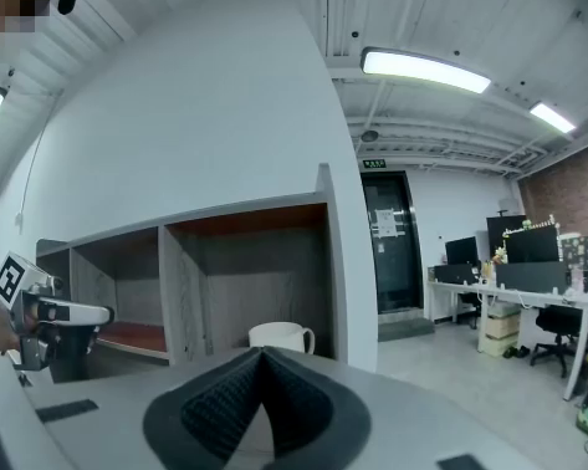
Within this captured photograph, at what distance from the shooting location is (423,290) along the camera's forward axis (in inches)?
111.17

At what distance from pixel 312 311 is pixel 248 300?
0.129 m

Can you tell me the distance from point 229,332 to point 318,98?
1.939 ft

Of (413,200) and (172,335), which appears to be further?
(413,200)

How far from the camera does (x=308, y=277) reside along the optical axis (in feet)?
1.147

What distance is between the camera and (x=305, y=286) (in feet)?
1.140

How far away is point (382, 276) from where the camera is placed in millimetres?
2962

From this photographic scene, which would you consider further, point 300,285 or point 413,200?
point 413,200

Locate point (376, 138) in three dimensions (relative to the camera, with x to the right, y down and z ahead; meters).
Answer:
(0.971, -1.118, 2.059)

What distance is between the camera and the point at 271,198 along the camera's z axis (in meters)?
0.390

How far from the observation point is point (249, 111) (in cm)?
44.3

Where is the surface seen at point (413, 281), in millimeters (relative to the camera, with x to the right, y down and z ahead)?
(2027, 733, 2916)

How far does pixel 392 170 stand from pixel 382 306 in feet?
7.707

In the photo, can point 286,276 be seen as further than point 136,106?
No

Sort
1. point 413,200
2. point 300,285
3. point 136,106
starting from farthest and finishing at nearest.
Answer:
point 413,200 → point 136,106 → point 300,285

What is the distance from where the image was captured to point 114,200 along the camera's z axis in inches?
17.15

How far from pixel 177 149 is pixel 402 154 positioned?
346.2cm

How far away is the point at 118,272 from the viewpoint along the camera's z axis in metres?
0.374

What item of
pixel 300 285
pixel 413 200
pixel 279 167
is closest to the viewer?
pixel 300 285

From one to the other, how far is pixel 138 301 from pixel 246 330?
1.008 feet

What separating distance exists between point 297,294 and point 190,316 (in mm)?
205

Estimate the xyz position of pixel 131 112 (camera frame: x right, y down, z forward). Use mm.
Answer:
(-602, -505, 500)

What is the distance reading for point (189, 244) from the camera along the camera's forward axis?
31.5 centimetres
